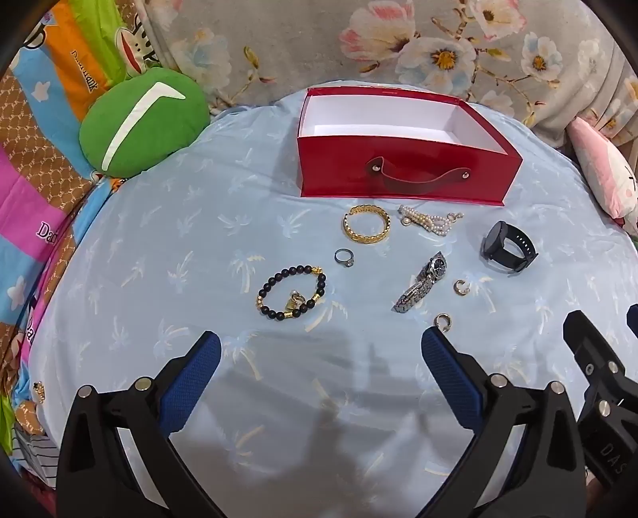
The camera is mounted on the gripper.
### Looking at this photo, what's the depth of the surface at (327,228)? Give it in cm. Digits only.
29.5

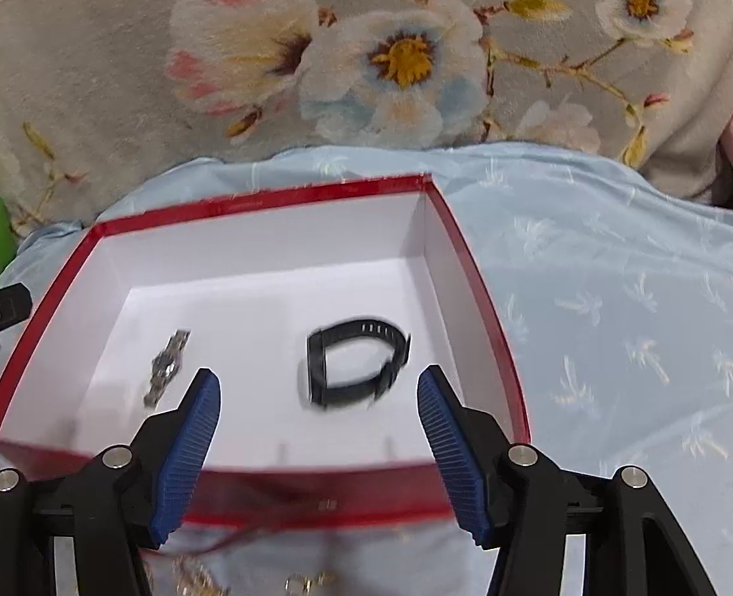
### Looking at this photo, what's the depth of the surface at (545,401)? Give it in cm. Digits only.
27.6

